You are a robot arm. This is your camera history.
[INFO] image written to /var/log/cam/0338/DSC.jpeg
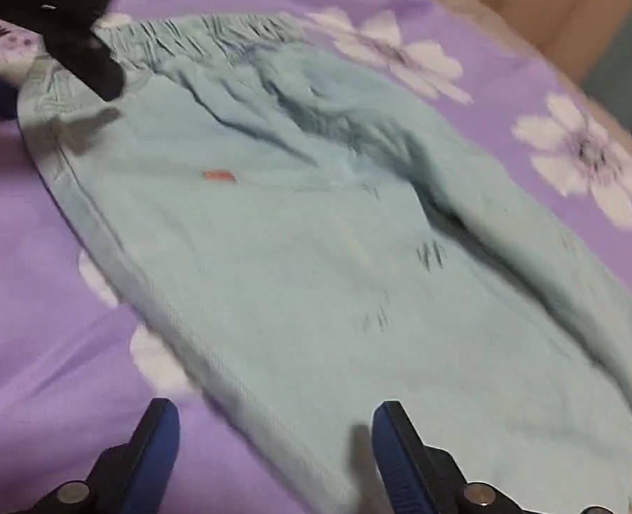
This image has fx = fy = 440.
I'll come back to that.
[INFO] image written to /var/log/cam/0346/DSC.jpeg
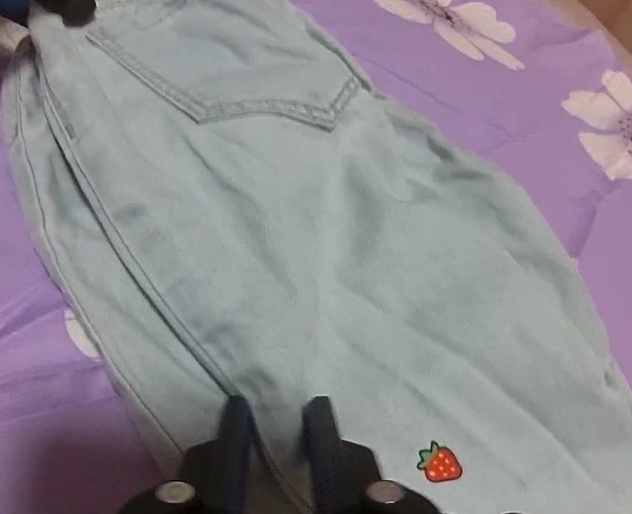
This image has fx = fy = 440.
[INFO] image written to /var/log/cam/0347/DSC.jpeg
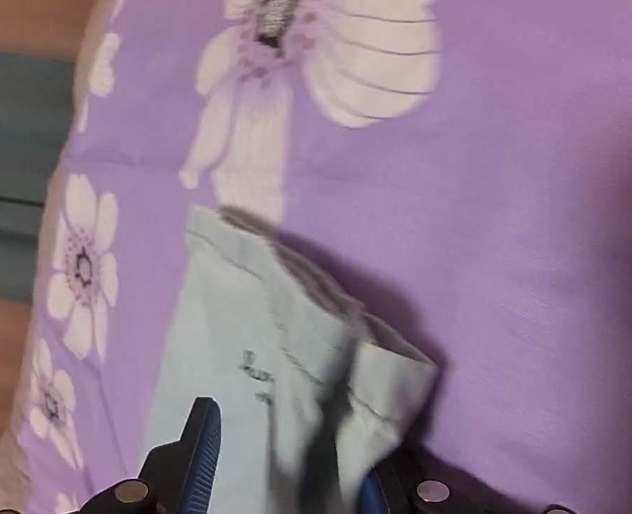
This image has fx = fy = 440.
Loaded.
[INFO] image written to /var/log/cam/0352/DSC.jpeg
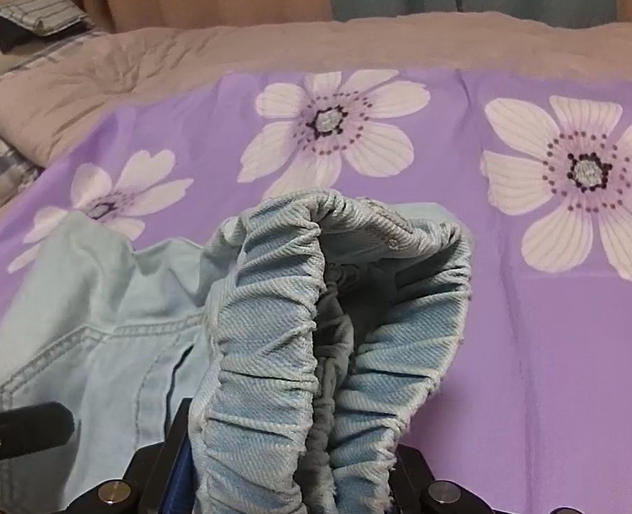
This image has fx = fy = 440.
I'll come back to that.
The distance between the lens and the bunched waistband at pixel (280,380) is 2.9 in.
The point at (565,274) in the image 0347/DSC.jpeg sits 3.0 in from the camera.
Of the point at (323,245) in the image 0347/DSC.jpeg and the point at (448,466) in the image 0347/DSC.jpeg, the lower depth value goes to the point at (448,466) in the image 0347/DSC.jpeg.
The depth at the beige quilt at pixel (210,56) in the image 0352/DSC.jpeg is 39.0 in.
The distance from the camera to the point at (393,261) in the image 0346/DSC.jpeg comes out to 6.1 in.
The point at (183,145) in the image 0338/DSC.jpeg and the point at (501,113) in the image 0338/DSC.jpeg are 20.2 in apart.
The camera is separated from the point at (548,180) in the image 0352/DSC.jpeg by 14.3 in.
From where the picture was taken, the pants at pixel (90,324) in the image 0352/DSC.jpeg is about 7.2 in away.
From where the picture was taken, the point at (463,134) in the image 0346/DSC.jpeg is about 11.4 in away.
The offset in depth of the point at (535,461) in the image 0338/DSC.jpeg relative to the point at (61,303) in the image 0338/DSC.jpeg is 1.2 in.
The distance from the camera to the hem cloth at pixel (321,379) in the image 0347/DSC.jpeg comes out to 4.0 in.
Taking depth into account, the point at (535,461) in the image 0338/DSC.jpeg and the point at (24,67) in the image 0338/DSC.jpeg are 13.0 in apart.
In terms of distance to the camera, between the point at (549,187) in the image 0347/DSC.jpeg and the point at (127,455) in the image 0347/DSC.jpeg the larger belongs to the point at (127,455) in the image 0347/DSC.jpeg.
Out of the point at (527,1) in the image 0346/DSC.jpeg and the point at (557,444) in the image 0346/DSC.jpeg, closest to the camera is the point at (557,444) in the image 0346/DSC.jpeg.
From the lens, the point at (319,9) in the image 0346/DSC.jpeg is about 13.5 in away.
